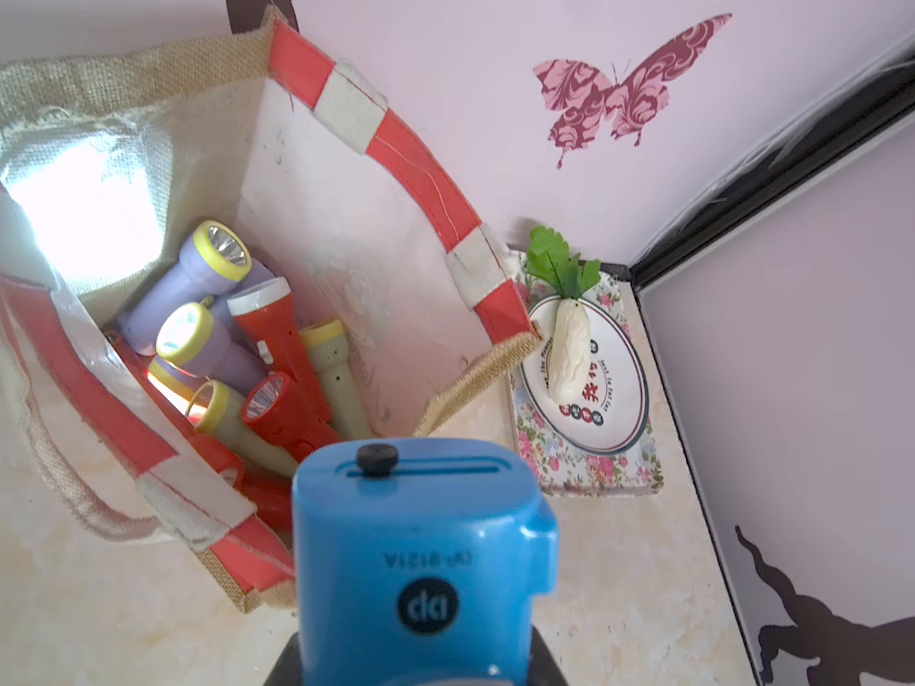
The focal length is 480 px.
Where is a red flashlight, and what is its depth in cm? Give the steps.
Location: (277, 413)
Opposite edges: (264, 439), (310, 403)
Apparent span = sqrt((310 - 264)**2 + (439 - 403)**2) = 58 px
Physical span ~ 4.1 cm
Depth = focal length * physical span / apparent span = 480 * 4.1 / 58 = 33.9 cm
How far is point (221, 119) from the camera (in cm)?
29.2
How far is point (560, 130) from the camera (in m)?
0.53
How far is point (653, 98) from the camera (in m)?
0.52
